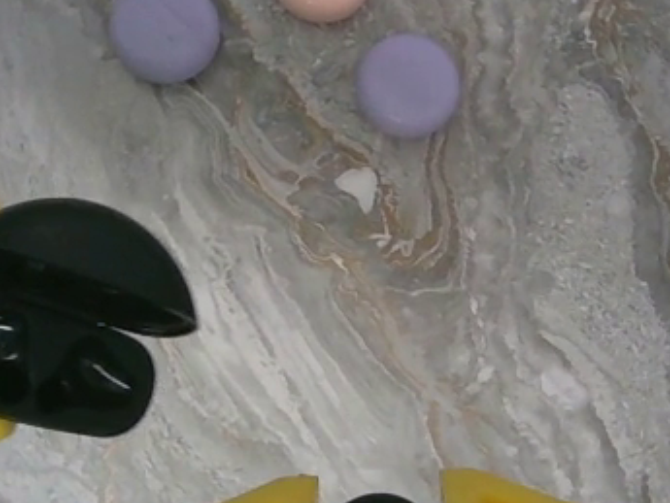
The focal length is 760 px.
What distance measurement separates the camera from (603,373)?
0.352 meters

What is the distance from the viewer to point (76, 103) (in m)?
0.356

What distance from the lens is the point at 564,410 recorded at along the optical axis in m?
0.349

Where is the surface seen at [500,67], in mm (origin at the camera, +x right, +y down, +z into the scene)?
(82, -92, 371)

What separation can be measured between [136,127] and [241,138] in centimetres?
4.9

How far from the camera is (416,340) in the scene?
349 mm

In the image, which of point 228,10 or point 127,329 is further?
point 228,10

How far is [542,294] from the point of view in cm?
35.6

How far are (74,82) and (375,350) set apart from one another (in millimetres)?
188

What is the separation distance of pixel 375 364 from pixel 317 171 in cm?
9.3

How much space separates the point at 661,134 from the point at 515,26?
0.092 m

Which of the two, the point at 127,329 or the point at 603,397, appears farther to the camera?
the point at 603,397

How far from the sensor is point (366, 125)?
1.191ft

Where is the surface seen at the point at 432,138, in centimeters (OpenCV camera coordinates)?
(4.7, -5.5, 36.4)

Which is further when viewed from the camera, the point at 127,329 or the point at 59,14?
the point at 59,14

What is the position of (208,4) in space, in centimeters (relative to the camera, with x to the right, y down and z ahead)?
(-5.8, -11.4, 34.8)

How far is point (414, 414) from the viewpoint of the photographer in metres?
0.345

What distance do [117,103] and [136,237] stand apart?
0.233 meters

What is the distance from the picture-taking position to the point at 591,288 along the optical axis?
1.174ft

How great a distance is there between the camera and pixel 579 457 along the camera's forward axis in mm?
346

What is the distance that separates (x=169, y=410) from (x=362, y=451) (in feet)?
0.284
